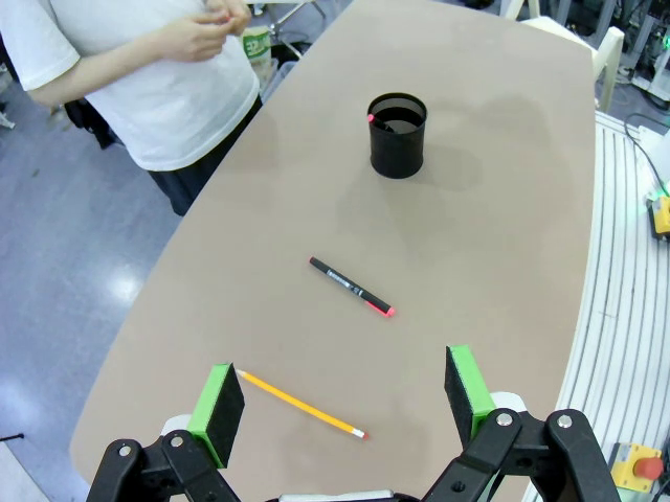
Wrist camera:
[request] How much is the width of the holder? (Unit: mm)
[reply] 74
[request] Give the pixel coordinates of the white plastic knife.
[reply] No white plastic knife in this image
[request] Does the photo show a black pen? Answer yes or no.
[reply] Yes
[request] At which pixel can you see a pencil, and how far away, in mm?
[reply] (300, 404), 436 millimetres
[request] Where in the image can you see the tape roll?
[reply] Tape roll not visible
